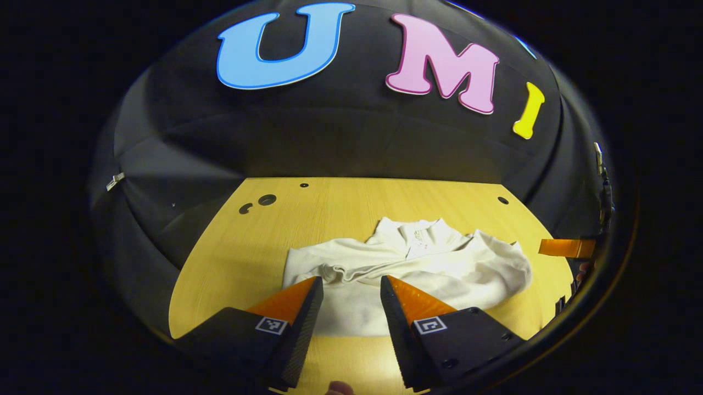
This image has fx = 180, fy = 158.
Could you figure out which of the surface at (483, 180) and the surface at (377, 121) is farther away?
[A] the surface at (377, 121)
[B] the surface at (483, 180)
B
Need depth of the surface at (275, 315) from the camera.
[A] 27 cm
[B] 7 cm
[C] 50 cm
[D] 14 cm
B
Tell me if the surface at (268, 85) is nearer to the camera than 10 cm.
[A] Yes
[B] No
B
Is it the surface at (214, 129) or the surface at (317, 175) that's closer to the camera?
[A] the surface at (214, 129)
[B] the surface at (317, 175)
A
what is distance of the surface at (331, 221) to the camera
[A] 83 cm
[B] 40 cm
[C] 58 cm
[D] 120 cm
B
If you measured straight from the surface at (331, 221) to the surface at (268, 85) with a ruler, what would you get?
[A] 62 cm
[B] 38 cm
B
